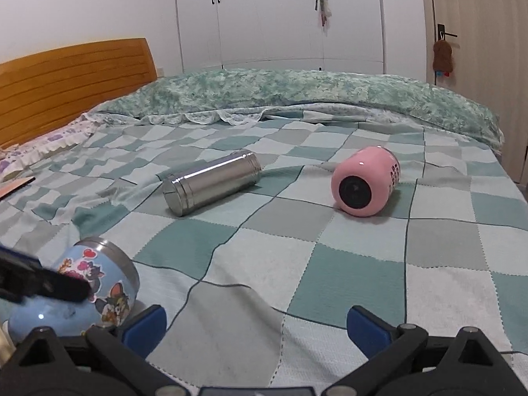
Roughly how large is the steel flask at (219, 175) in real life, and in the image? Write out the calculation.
Physical size ≈ 15.7 cm
Edges: (165, 200), (257, 158)
Size in pixels = sqrt((257 - 165)^2 + (200 - 158)^2) = 101 px
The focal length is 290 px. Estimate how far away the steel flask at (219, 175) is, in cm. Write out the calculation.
Distance from the camera = focal length * physical size / size in pixels = 290 * 15.7 / 101 = 45.1 cm
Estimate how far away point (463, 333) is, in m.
0.075
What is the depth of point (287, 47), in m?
1.790
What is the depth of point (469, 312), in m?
0.197
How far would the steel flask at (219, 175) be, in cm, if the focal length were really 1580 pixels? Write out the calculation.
Distance from the camera = focal length * physical size / size in pixels = 1580 * 15.7 / 101 = 245.6 cm
